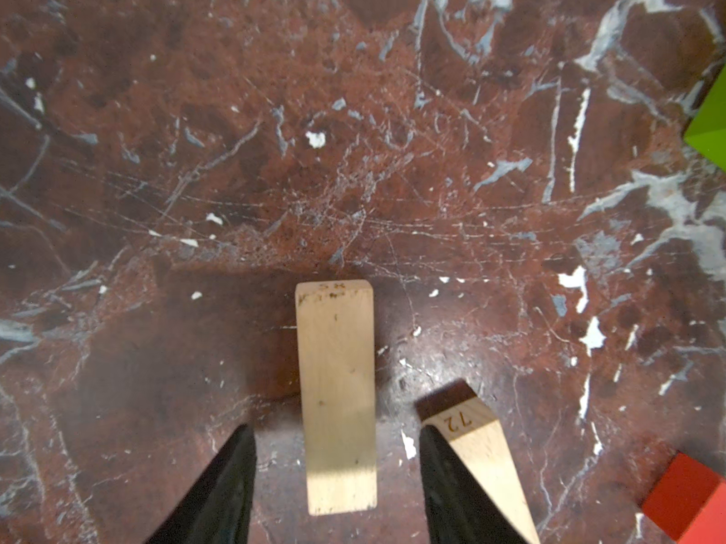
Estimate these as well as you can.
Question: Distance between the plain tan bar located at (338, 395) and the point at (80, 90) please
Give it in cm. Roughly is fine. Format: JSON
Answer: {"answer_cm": 12}

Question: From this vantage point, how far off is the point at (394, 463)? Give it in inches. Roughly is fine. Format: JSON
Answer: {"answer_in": 5}

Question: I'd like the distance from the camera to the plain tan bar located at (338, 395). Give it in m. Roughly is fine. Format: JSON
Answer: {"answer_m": 0.10}

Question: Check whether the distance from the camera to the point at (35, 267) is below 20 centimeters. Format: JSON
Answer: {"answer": true}

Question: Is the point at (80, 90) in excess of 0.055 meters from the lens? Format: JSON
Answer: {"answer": true}

